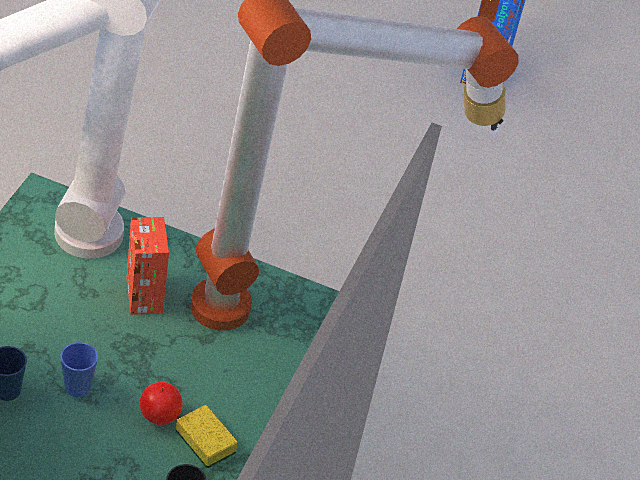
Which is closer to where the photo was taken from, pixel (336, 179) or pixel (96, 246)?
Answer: pixel (96, 246)
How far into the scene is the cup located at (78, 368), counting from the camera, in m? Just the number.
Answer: 2.98
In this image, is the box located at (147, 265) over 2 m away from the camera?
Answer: yes
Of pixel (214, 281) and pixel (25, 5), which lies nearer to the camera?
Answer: pixel (214, 281)
